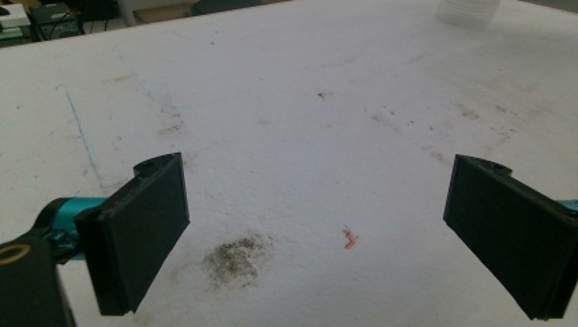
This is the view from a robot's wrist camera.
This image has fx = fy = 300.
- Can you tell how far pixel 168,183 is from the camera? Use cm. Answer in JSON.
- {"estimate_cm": 8.7}
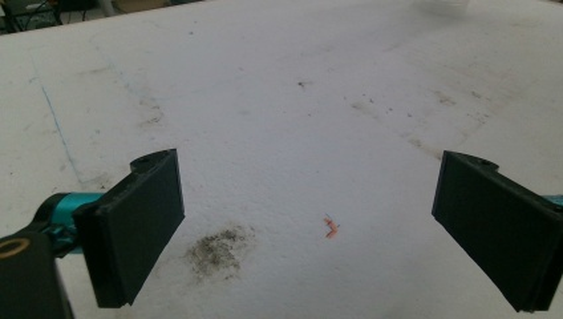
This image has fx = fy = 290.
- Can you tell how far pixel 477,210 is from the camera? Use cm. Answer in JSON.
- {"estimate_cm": 7.9}
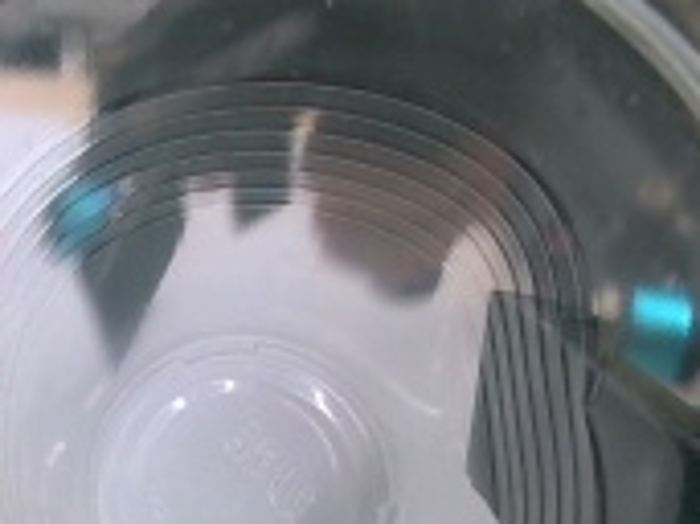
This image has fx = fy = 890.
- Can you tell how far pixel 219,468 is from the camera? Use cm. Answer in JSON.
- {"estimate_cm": 12.3}
